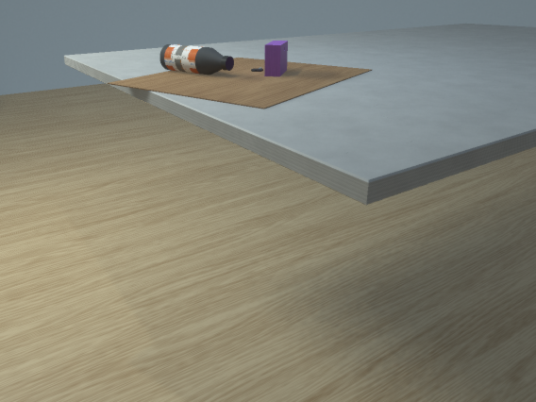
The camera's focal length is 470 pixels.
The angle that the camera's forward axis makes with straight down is 65°.
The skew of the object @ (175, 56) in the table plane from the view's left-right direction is 34°.
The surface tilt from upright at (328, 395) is 90°.
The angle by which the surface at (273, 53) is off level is 90°.
